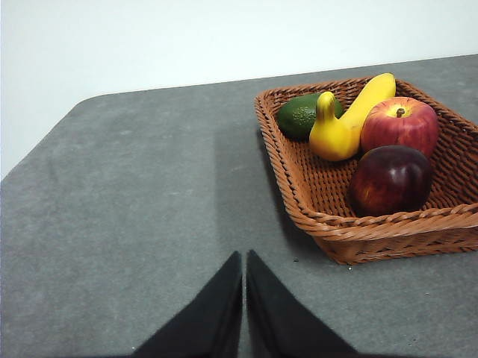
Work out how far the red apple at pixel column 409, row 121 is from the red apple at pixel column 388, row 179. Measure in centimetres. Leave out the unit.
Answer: 8.3
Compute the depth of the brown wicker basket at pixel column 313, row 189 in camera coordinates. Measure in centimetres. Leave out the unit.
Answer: 34.1
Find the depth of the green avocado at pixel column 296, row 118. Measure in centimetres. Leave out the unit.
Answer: 40.7
